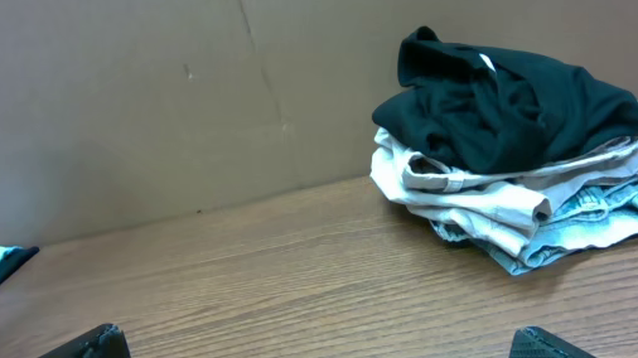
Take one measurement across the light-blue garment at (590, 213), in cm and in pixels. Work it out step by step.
Actual size ≈ 5.1 cm
Opposite edges: (584, 188), (599, 247)
Size in the image = √((599 - 584)² + (247 - 188)²) = 61 px
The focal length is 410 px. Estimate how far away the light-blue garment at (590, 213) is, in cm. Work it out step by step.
Depth = focal length · actual size / size in the image = 410 · 5.1 / 61 = 34.3 cm
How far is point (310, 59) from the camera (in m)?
0.54
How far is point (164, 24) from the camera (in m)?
0.53
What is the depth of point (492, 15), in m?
0.51
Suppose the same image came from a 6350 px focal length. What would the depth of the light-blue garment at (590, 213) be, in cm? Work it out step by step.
Depth = focal length · actual size / size in the image = 6350 · 5.1 / 61 = 530.9 cm
